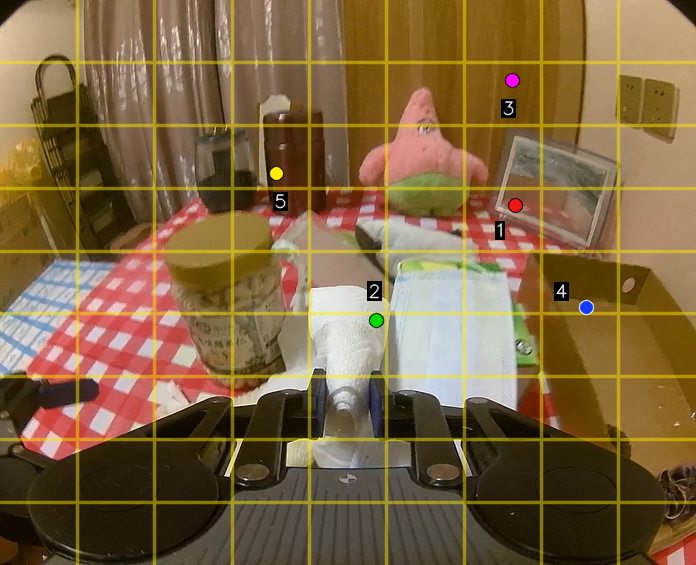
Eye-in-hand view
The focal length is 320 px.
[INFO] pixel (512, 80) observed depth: 469 mm.
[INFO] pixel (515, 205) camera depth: 508 mm.
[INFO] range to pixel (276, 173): 549 mm.
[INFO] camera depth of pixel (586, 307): 342 mm.
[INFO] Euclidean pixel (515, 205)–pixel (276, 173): 435 mm.
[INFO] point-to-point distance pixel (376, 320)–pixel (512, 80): 634 mm.
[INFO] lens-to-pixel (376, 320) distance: 155 mm.
